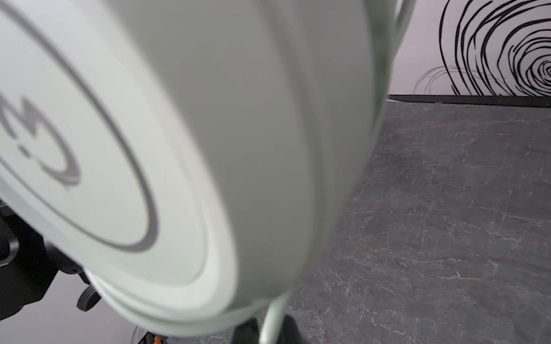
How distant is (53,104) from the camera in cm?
5.8

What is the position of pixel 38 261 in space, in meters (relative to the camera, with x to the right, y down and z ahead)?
(-0.165, 0.058, 0.227)

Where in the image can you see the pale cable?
[274, 322]

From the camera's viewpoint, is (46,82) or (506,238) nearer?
(46,82)

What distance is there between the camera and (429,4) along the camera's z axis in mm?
545

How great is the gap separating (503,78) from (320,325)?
0.47 meters

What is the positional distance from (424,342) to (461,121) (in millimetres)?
337

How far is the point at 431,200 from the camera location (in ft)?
1.65

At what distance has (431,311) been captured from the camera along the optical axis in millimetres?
406

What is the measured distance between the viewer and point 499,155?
0.47 metres

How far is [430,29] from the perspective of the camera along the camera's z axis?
1.900ft

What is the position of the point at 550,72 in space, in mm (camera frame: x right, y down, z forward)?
(400, -137, 486)

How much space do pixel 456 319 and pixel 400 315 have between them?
0.208 feet

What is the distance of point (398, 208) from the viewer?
53.0 centimetres

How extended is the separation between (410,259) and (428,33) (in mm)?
379

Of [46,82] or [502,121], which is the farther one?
[502,121]

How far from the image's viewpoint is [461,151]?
521 mm

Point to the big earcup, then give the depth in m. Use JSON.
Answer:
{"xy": [59, 83], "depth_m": 0.054}
